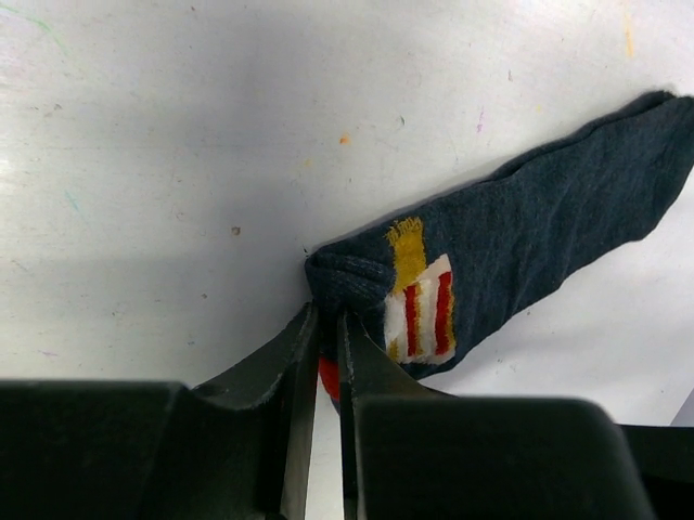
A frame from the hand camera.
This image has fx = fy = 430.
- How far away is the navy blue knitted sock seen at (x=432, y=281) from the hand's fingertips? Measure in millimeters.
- About 42 millimeters from the navy blue knitted sock seen at (x=432, y=281).
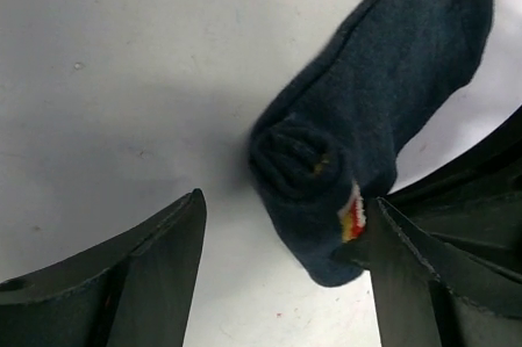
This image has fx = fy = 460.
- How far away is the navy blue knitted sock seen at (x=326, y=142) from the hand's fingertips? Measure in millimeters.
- About 30 millimeters from the navy blue knitted sock seen at (x=326, y=142).
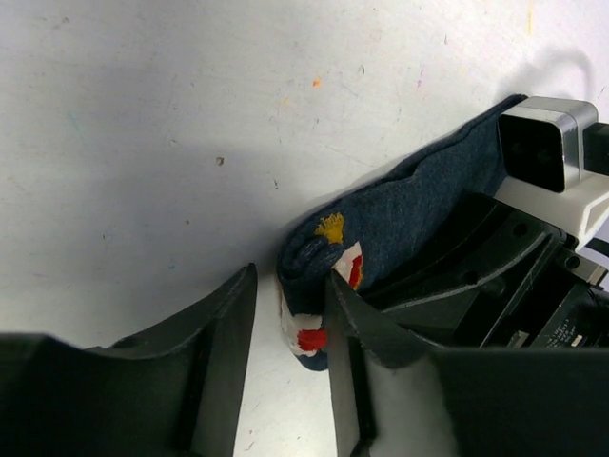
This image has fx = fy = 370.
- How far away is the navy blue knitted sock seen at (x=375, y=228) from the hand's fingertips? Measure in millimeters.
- About 53 millimeters from the navy blue knitted sock seen at (x=375, y=228).
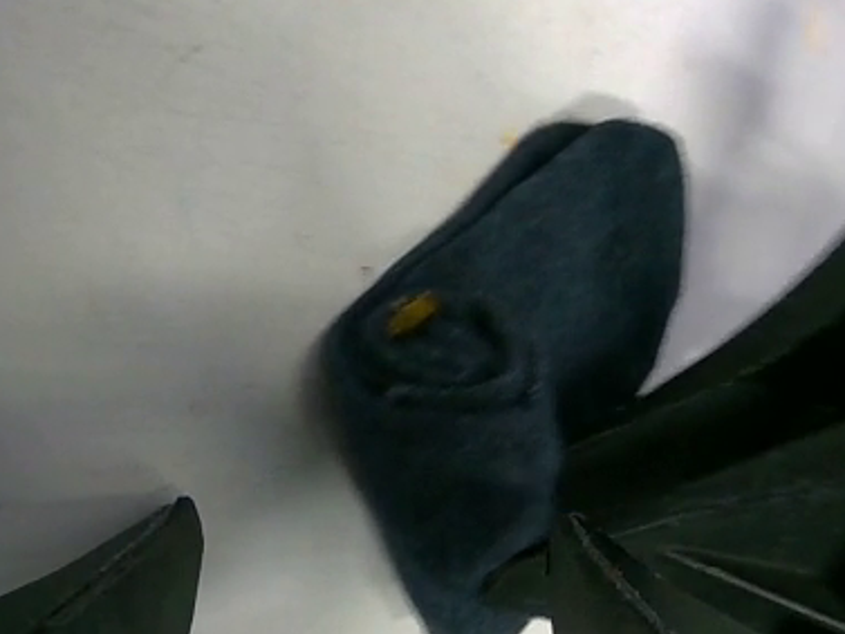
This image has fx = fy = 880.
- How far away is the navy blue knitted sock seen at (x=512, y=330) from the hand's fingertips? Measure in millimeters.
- About 50 millimeters from the navy blue knitted sock seen at (x=512, y=330).
